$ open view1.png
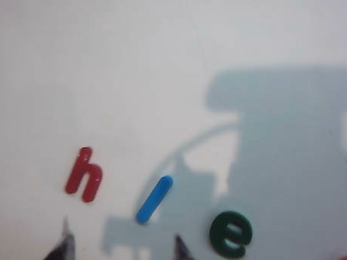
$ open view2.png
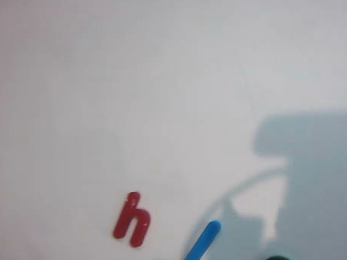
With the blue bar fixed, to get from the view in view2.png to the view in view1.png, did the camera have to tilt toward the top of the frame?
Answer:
no
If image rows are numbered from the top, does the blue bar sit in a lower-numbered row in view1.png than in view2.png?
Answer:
yes
